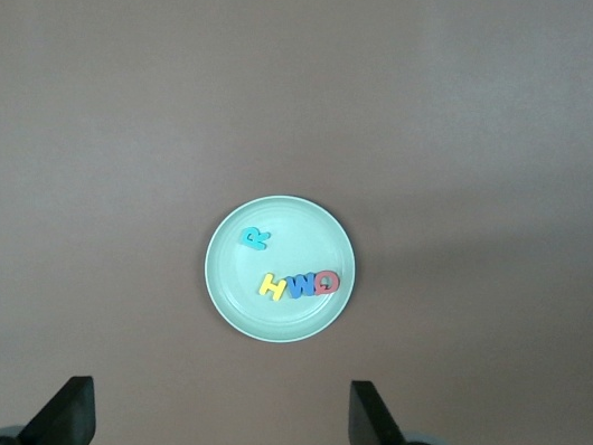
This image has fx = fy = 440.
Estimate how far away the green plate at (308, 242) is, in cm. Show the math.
Physical size ≈ 20.1 cm
Edge pixels: (205, 268), (355, 268)
Apparent size = 355 - 205 = 150 px
Depth = focal length * physical size / apparent size = 440 * 20.1 / 150 = 59.0 cm
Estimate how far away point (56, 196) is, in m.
0.606
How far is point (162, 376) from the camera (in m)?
0.632
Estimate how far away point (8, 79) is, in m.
0.589
